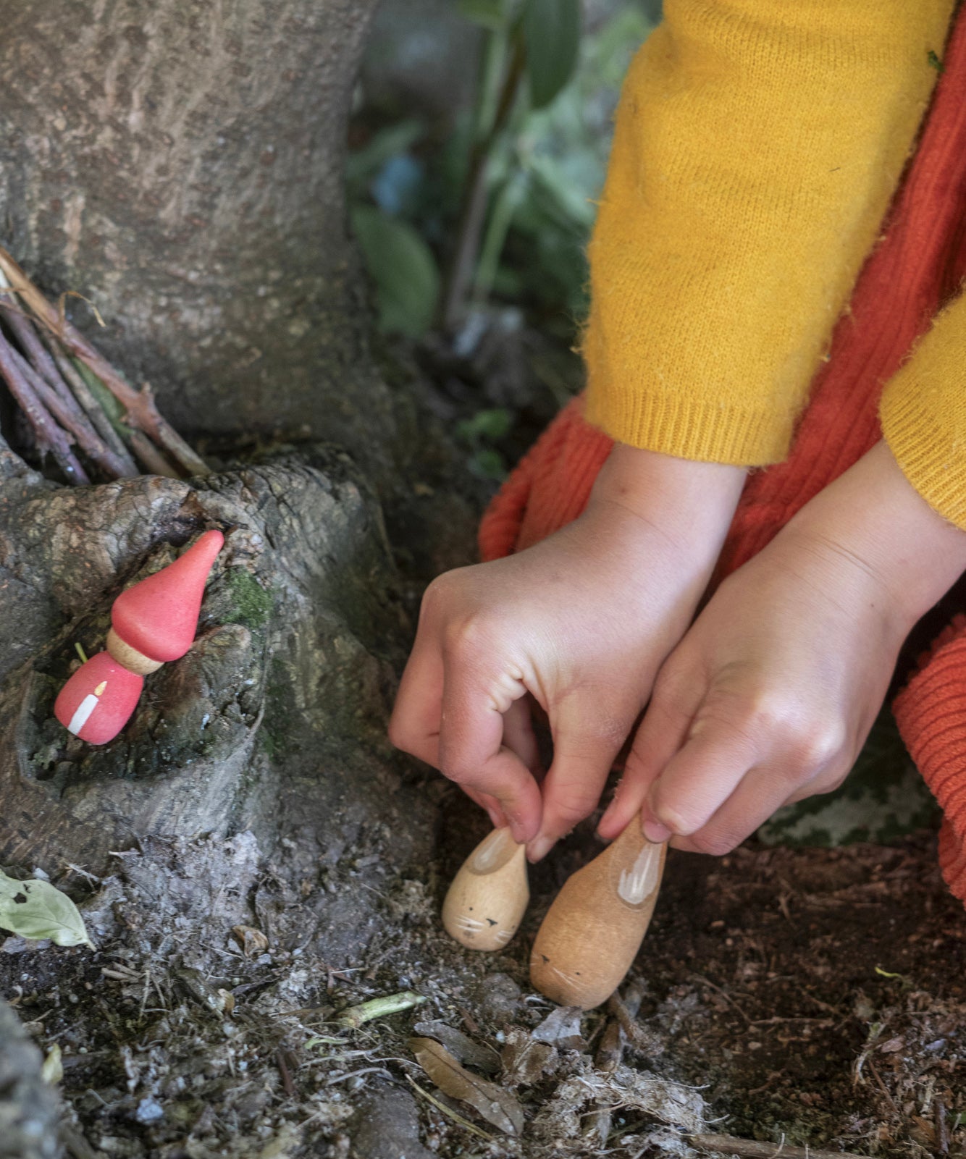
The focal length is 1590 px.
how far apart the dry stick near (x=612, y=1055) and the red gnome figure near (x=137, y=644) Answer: Approx. 17.6 centimetres
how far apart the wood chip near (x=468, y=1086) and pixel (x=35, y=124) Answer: Approx. 32.6 centimetres
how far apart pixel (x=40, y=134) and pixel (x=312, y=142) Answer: Approx. 9.8 centimetres
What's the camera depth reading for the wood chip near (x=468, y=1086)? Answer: Approx. 42.4 centimetres
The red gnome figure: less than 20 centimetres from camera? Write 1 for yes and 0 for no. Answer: 0
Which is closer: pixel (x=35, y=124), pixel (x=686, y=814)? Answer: Pixel (x=686, y=814)
